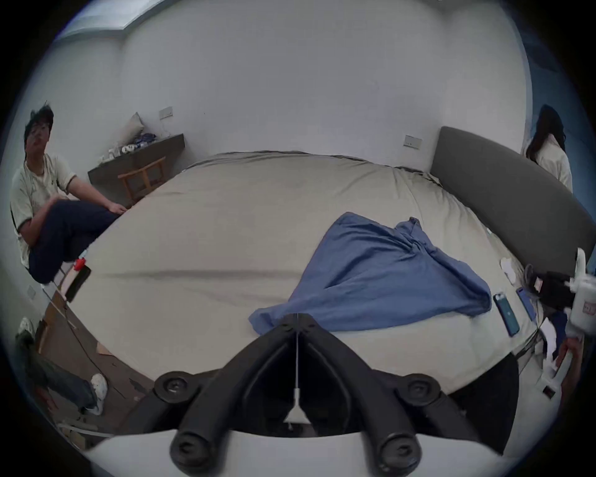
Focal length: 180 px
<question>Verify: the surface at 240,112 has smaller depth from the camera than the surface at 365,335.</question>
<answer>No.</answer>
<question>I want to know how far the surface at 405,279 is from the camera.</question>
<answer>367 mm.</answer>
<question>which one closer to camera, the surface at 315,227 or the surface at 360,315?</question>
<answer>The surface at 360,315.</answer>
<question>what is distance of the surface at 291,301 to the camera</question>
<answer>318 mm.</answer>
